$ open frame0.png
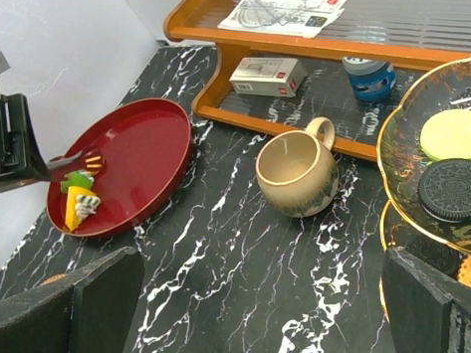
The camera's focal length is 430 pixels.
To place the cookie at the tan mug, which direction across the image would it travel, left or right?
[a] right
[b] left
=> b
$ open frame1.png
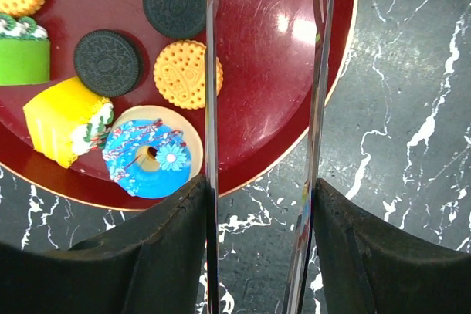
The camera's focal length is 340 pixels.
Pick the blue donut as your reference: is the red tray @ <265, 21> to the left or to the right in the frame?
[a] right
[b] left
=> a
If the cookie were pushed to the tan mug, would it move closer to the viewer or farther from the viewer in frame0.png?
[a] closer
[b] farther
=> b
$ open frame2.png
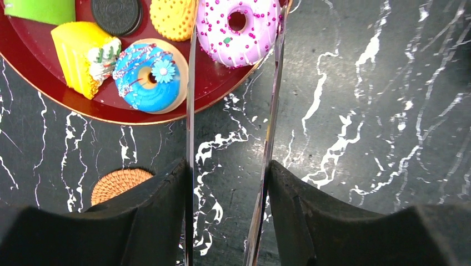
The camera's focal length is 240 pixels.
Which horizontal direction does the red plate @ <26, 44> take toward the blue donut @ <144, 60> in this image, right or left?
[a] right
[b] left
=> a
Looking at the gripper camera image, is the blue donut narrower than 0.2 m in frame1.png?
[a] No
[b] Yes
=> b
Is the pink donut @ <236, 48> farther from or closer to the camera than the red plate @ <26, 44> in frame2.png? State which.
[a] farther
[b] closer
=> b
